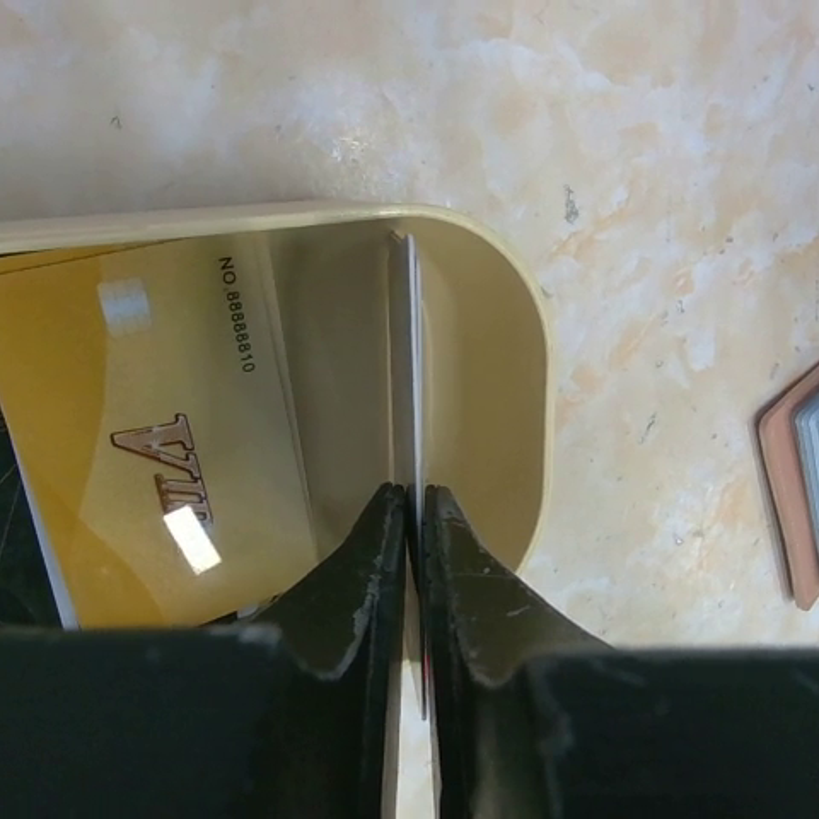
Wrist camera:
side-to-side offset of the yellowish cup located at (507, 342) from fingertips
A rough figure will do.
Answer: Roughly 0.02 meters to the right for the yellowish cup located at (507, 342).
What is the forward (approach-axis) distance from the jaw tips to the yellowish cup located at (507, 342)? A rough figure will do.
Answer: I'd say 0.03 meters.
